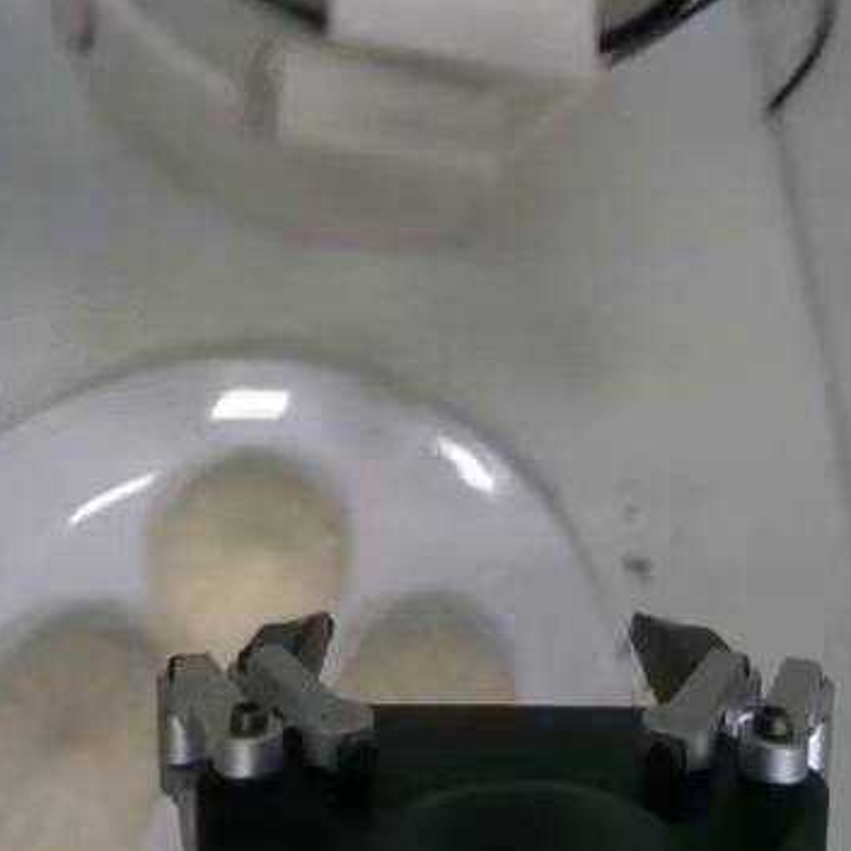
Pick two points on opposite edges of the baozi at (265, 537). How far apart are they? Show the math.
Physical size ~ 8.9 cm
Endpoints: (149, 596), (337, 502)
Size in the image = sqrt((337 - 149)**2 + (596 - 502)**2) = 210 px
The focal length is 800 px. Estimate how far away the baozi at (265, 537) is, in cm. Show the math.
Distance from the camera = focal length * physical size / size in the image = 800 * 8.9 / 210 = 33.9 cm
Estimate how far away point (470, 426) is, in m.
0.411
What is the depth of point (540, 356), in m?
0.439
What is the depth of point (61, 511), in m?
0.320
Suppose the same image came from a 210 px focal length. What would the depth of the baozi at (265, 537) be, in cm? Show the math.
Distance from the camera = focal length * physical size / size in the image = 210 * 8.9 / 210 = 8.9 cm
